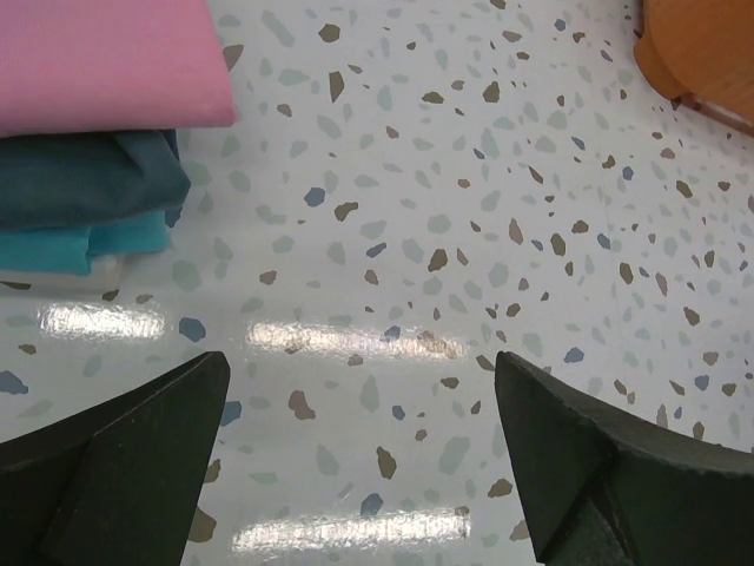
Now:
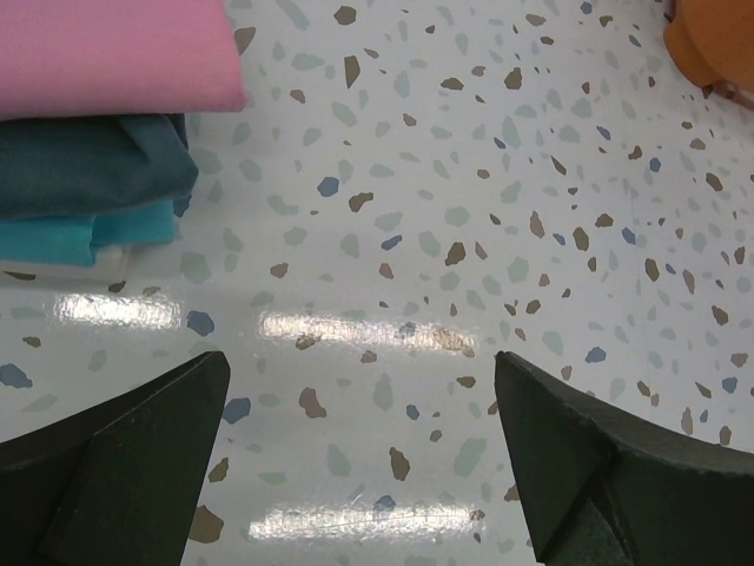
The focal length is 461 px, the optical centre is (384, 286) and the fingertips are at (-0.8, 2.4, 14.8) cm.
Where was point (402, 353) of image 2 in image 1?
[387, 355]
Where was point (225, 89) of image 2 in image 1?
[215, 104]
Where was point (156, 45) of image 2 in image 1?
[149, 65]
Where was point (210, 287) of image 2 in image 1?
[201, 294]
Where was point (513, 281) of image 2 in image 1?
[493, 285]
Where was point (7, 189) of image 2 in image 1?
[8, 202]
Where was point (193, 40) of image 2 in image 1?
[185, 60]
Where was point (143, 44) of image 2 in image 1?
[137, 64]
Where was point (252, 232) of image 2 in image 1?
[242, 241]
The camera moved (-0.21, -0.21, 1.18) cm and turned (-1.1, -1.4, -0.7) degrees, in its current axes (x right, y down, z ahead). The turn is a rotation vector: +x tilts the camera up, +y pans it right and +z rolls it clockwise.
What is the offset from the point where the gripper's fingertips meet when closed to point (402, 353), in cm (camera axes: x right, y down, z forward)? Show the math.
Match in image 1: (387, 355)
Lens distortion: small
With the camera's turn undone = (387, 355) rotated by (1.1, 1.4, 0.7) degrees = (397, 346)
Disparity in y = 346 - 353 = -7 px, too small to triangulate
Estimated depth ≈ 28.4 cm
Right of the camera = (x - centre x) * depth / focal length = (402 - 384) * 28.4 / 461 = 1.1 cm
Down from the camera = (y - centre y) * depth / focal length = (353 - 286) * 28.4 / 461 = 4.1 cm
From the fingertips = (right, down, depth) - fingertips = (1.1, 4.1, 28.4) - (-0.8, 2.4, 14.8) = (1.9, 1.7, 13.6) cm
Would closing now pinch that exact spot? no
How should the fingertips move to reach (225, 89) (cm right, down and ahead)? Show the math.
Match in image 1: (215, 104)
Lens distortion: small
With the camera's turn undone = (215, 104) rotated by (1.1, 1.4, 0.7) degrees = (229, 93)
Disparity in x = 229 - 225 = 4 px, too small to triangulate
Estimated depth ≈ 18.4 cm
Right of the camera = (x - centre x) * depth / focal length = (225 - 384) * 18.4 / 461 = -6.3 cm
Down from the camera = (y - centre y) * depth / focal length = (89 - 286) * 18.4 / 461 = -7.9 cm
From the fingertips = (right, down, depth) - fingertips = (-6.3, -7.9, 18.4) - (-0.8, 2.4, 14.8) = (-5.5, -10.3, 3.6) cm
Would closing now pinch that exact spot? no
